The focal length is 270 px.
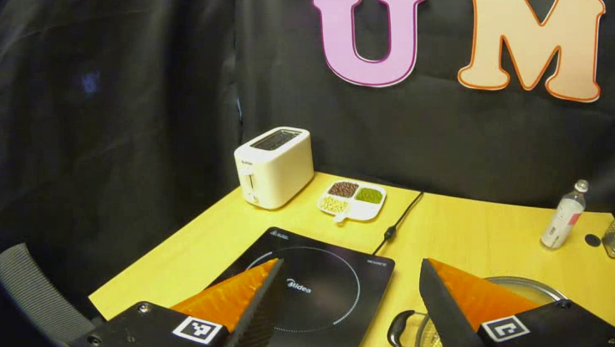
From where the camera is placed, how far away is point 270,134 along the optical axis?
749mm

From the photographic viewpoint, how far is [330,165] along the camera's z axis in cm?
81.7

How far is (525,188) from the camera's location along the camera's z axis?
0.511 meters

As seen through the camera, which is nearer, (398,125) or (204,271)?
(204,271)

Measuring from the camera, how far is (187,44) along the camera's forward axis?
0.654 metres

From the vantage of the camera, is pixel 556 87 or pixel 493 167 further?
pixel 493 167

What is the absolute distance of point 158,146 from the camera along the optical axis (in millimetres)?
683

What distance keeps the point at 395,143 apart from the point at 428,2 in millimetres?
408

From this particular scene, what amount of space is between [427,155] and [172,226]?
31.34 inches

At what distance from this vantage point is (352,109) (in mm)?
677

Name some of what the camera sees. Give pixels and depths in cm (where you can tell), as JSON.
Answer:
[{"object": "black induction cooktop", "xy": [318, 301], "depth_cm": 36.4}, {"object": "small black loop handle", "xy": [400, 328]}, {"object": "white toaster", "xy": [274, 178], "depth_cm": 62.3}, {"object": "bottle", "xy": [565, 216], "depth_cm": 33.7}, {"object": "pot", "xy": [430, 344], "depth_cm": 29.2}]

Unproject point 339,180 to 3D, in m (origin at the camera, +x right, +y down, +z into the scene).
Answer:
(0.090, 0.024, 0.762)

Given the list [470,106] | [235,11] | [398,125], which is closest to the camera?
[470,106]

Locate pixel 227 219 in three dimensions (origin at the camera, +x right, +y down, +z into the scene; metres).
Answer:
(-0.204, 0.131, 0.645)

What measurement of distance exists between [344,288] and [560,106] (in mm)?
602

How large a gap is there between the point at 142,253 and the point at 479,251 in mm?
904

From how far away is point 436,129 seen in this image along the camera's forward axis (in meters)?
0.574

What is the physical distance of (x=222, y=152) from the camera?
90.9 cm
